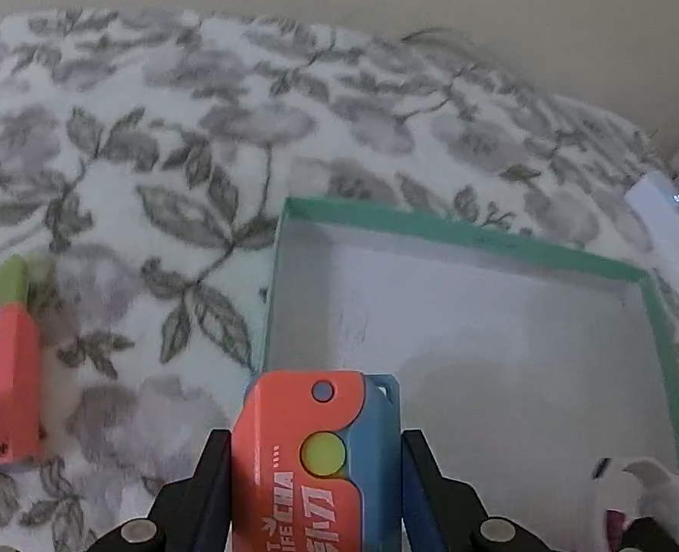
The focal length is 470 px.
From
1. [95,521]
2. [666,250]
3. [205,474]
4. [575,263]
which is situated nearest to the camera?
[205,474]

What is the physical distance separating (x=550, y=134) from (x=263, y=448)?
366 mm

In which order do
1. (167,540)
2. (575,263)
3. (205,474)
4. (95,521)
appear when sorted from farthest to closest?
1. (575,263)
2. (95,521)
3. (205,474)
4. (167,540)

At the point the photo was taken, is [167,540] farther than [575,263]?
No

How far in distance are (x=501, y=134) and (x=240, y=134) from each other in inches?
7.65

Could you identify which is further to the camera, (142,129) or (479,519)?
(142,129)

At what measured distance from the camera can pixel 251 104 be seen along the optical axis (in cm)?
29.0

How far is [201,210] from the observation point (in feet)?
0.77

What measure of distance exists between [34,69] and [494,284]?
0.36m

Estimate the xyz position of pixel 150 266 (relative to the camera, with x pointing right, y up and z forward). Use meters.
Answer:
(-0.090, 0.006, 0.211)

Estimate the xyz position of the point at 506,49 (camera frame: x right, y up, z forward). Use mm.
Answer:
(168, 229, 413)

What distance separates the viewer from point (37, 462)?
151 millimetres

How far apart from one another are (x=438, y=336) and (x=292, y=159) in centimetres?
12.9

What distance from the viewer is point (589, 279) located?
257mm

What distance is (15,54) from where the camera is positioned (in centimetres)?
28.7

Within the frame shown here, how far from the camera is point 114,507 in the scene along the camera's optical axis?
0.15 meters

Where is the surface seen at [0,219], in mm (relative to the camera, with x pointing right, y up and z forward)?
(-182, 35, 206)

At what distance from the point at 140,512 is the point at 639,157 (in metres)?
0.50

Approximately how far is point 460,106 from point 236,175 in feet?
0.63

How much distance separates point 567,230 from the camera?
0.969 feet

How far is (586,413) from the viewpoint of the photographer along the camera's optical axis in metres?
0.22

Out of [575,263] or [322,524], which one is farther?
[575,263]

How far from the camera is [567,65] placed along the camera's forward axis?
1.374 ft
